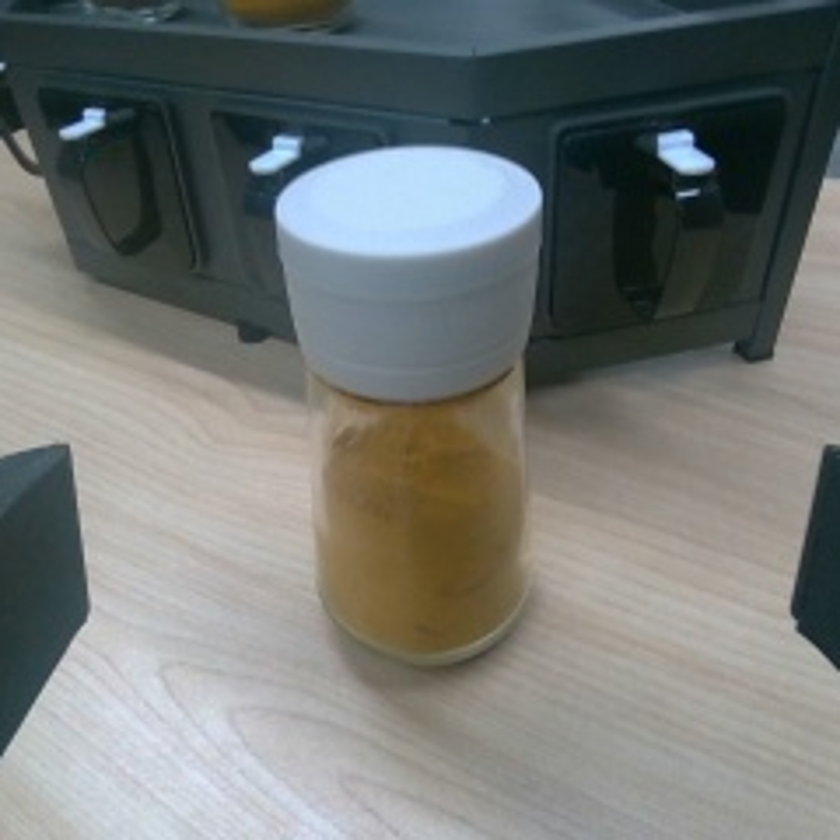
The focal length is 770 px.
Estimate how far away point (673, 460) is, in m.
0.297
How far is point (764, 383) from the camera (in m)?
0.328
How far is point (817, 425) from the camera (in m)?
0.306
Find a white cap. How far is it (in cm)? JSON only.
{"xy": [411, 218], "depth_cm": 15.9}
